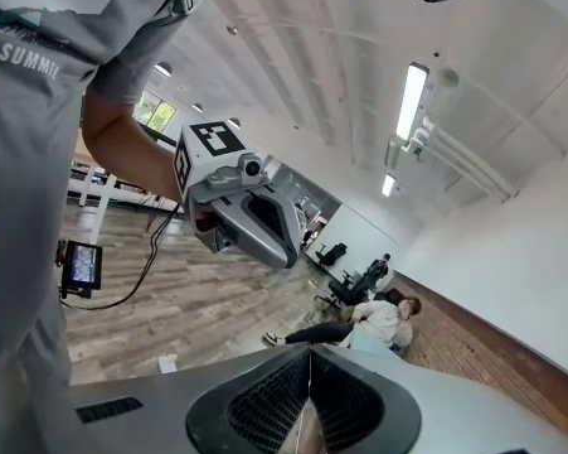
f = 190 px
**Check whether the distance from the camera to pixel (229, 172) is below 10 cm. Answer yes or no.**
no

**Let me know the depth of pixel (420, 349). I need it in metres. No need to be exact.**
roughly 1.36 m

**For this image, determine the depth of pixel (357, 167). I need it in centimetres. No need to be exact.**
roughly 528 cm

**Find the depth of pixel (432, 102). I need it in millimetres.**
roughly 1642 mm

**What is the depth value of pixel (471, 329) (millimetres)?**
roughly 908 mm

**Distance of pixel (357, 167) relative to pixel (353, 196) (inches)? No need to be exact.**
roughly 35 in

